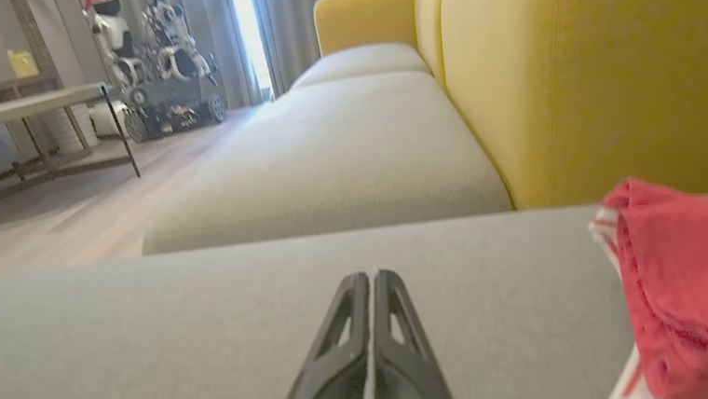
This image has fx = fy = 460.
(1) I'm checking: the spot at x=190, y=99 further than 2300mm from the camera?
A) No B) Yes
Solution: B
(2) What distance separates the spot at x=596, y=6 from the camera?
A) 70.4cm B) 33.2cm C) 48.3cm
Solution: C
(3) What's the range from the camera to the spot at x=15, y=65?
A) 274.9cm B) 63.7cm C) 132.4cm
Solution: A
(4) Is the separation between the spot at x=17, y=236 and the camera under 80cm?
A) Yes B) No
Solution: B
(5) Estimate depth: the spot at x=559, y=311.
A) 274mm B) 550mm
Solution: A
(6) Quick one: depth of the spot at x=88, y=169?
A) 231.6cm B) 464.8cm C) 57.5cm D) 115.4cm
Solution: A
